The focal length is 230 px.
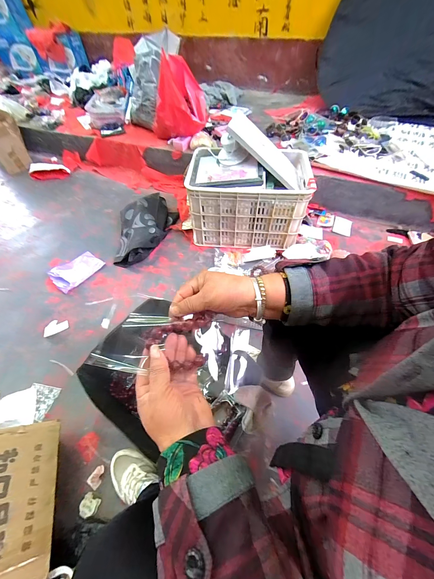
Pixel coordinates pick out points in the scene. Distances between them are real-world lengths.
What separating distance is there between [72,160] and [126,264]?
1244 millimetres

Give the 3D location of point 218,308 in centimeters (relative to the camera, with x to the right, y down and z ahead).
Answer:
(0.1, 2.6, 31.1)

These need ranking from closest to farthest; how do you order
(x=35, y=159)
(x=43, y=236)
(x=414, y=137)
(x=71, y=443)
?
1. (x=71, y=443)
2. (x=43, y=236)
3. (x=414, y=137)
4. (x=35, y=159)

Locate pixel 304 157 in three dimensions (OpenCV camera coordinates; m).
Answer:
(0.406, -0.609, 1.077)

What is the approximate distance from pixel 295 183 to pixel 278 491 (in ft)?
3.519

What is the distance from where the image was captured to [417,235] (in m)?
1.120

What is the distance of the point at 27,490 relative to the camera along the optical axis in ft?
1.579

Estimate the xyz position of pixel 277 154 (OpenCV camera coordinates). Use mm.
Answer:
(254, -566, 981)

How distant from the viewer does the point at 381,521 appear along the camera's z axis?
0.501 ft

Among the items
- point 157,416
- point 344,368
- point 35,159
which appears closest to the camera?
point 157,416

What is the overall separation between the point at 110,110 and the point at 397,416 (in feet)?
6.871

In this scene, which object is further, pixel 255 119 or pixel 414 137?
pixel 255 119

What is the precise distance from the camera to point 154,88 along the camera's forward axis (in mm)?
1430

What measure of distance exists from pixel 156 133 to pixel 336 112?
1.170 meters

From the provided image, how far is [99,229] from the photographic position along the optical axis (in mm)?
1262

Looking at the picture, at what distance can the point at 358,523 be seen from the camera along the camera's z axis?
163 mm

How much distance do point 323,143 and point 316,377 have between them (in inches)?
55.67

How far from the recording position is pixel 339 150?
1.304 metres

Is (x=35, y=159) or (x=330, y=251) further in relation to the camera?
(x=35, y=159)

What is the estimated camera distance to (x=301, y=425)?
685mm

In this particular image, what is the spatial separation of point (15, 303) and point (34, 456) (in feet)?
2.270

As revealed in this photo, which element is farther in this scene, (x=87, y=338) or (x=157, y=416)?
(x=87, y=338)

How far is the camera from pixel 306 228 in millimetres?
1172
